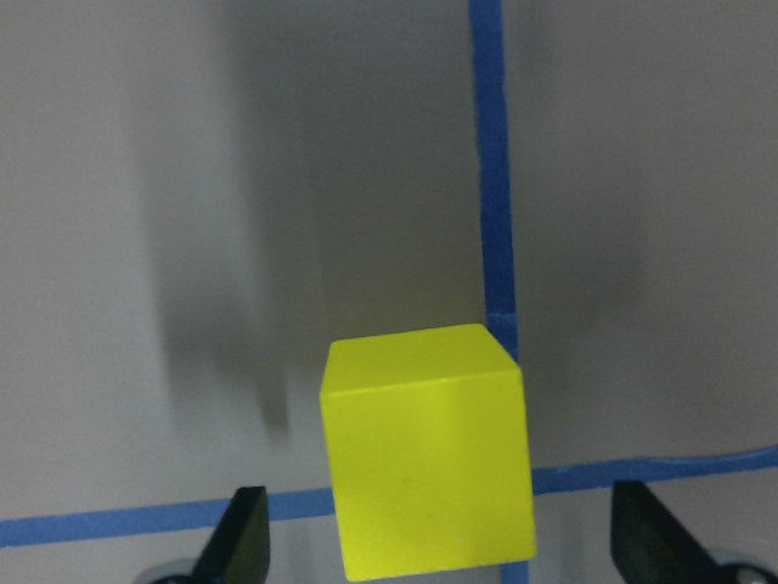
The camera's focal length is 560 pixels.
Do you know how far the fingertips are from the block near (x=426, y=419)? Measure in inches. 1.4 in.
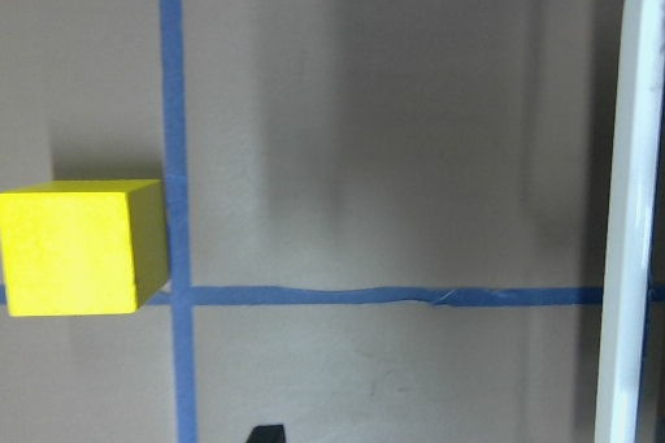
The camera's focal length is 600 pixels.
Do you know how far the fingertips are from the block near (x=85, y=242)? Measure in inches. 6.9 in.
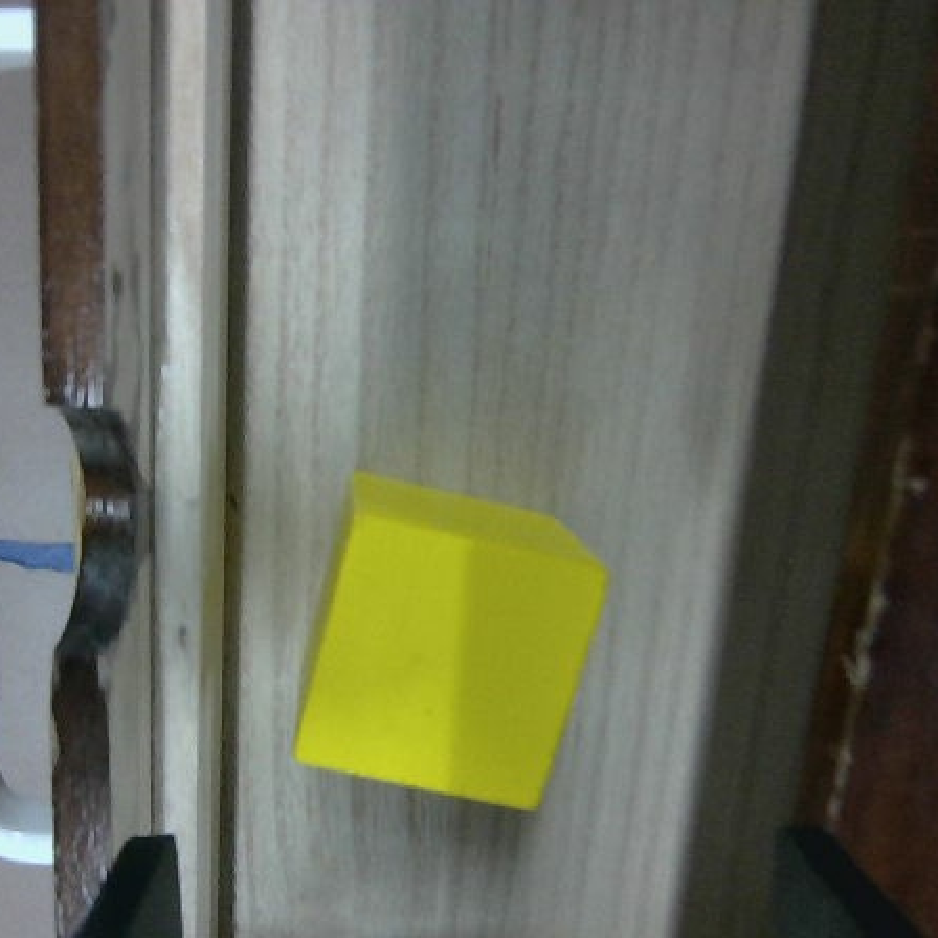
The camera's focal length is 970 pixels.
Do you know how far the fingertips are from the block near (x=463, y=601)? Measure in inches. 1.7 in.
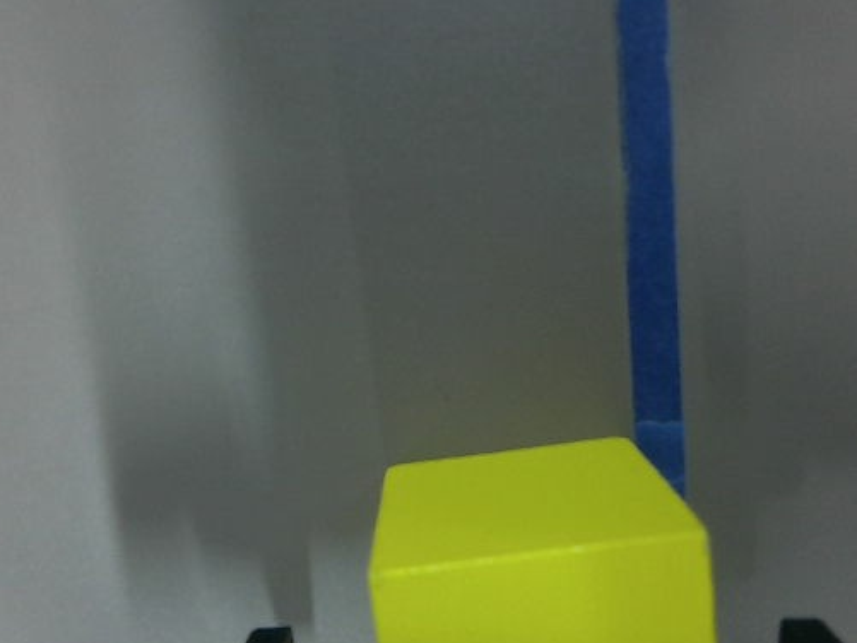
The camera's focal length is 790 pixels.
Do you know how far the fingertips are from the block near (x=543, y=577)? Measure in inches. 2.1 in.
